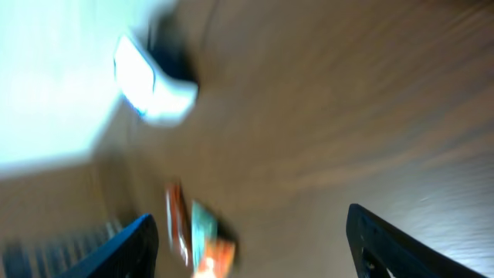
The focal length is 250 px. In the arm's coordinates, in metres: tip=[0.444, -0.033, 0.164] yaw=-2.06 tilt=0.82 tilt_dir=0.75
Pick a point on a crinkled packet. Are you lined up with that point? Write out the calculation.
Crinkled packet: pixel (179, 225)
Where the gripper would land if it went straight down: (388, 153)
Offset right in the picture ≈ -0.333 m
Offset up in the picture ≈ -0.198 m
Picture right, in the arm's axes = (cos(yaw), sin(yaw)) = (cos(-2.06), sin(-2.06)) = (-0.470, -0.883)
Picture up, in the arm's axes = (-sin(yaw), cos(yaw)) = (0.883, -0.470)
Move = offset right * picture right + offset up * picture up = -0.333 * (-0.470, -0.883) + (-0.198) * (0.883, -0.470) = (-0.018, 0.387) m
Target = tip + move = (0.444, -0.033) + (-0.018, 0.387) = (0.426, 0.354) m
Length of the move = sqrt((-0.018)^2 + 0.387^2) = 0.387 m
Lined up (within 0.02 m)? 0.387 >= 0.02, so no
